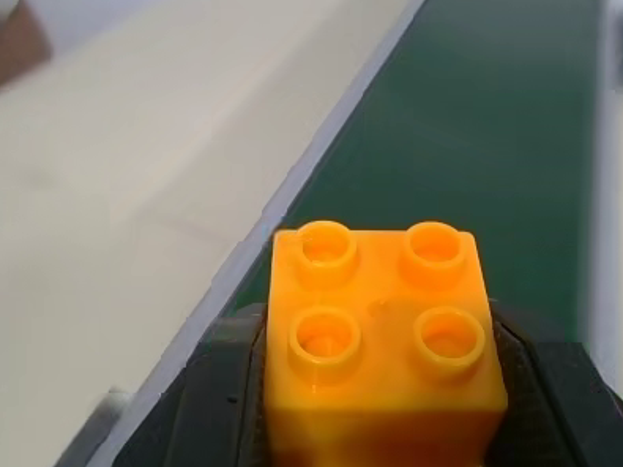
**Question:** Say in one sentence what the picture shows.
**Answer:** A yellow-orange toy building block with four round studs sits between the dark jaws of a gripper, above a blurry dark green surface.

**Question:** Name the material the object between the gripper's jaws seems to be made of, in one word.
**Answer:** Plastic

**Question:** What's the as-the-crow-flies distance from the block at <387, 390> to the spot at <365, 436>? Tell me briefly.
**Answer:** Looks like 0.3in.

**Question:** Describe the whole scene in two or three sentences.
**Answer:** A bright yellow-orange block with four hollow studs is in the foreground, between dark gripper jaws. Behind it is a dark green surface with a light grey border, next to a pale cream area on the left. The background is out of focus.

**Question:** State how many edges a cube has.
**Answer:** A cube has twelve edges.

